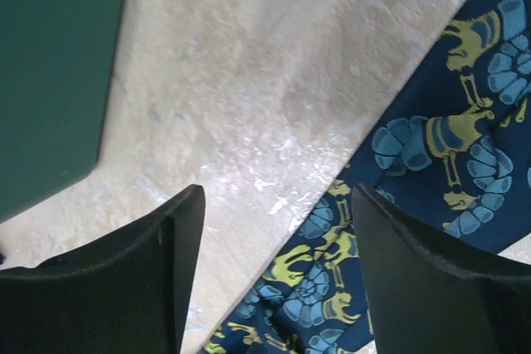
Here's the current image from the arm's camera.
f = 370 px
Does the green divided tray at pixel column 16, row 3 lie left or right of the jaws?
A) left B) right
A) left
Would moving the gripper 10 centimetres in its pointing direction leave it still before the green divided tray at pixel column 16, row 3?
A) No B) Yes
A) No
